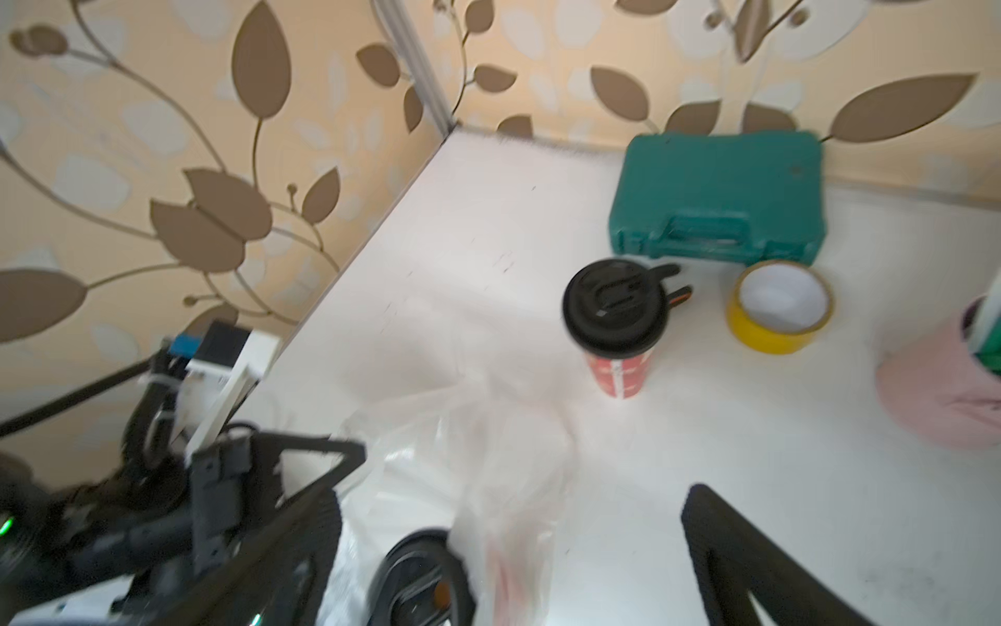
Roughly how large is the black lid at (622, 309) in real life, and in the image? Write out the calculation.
Physical span: about 8.3 cm
Opposite edges: (563, 301), (667, 316)
Span in the image = sqrt((667 - 563)^2 + (316 - 301)^2) = 105 px
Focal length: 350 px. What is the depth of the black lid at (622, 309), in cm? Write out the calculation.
Depth = focal length * physical span / span in the image = 350 * 8.3 / 105 = 27.7 cm
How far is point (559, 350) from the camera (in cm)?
47.5
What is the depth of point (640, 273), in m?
0.288
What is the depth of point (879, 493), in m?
0.318
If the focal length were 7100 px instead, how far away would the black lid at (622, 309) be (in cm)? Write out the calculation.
Depth = focal length * physical span / span in the image = 7100 * 8.3 / 105 = 561.2 cm
